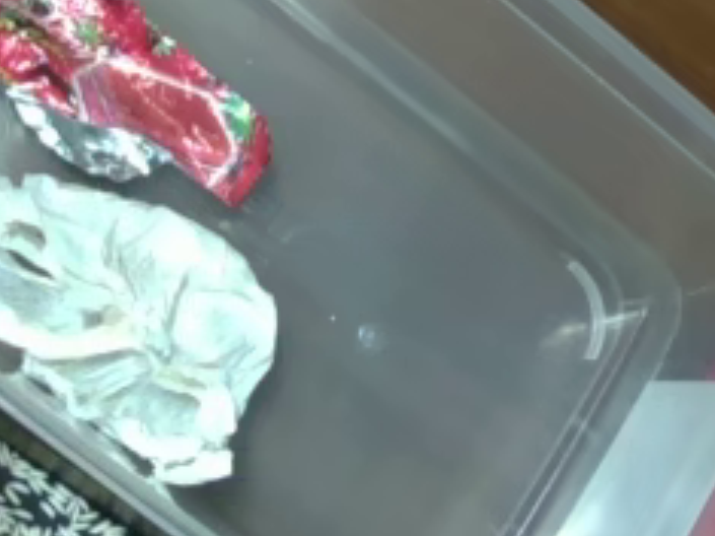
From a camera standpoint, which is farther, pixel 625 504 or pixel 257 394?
pixel 257 394

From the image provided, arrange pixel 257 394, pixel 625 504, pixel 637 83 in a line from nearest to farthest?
pixel 637 83, pixel 625 504, pixel 257 394

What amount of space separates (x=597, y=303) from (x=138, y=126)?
186 mm

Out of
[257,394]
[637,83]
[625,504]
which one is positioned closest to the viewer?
[637,83]

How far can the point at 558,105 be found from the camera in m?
0.335

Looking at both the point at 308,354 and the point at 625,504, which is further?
the point at 308,354

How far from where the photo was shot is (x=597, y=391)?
37.8 cm

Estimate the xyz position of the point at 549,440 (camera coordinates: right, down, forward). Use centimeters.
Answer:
(7.1, 6.4, 37.3)

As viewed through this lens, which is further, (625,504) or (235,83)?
(235,83)

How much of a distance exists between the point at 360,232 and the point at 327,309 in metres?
0.031

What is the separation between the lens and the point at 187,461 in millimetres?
296

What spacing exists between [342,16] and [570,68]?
0.100 m

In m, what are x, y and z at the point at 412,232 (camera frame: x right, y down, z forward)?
(0.020, -0.013, 0.373)

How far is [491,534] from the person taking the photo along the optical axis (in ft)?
1.184

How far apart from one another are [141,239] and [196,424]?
0.200 feet

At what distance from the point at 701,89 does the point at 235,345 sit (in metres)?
0.237

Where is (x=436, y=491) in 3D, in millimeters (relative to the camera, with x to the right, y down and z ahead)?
(28, 80, 359)

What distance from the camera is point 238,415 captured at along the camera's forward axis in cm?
31.4

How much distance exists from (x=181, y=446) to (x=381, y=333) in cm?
9.5

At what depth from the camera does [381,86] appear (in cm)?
38.0

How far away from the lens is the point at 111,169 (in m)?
0.342

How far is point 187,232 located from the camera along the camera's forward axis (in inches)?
12.61

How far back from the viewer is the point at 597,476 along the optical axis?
350mm
